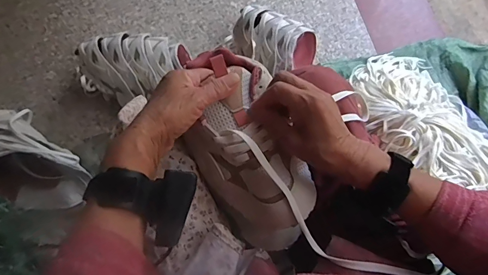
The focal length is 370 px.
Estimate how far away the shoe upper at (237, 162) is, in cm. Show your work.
Endpoints: (205, 51), (284, 249)
Real span ≈ 25.5 cm
Apparent span = √((284 - 205)² + (249 - 51)²) = 213 px
Distance = focal length · real span / apparent span = 370 · 25.5 / 213 = 44.3 cm
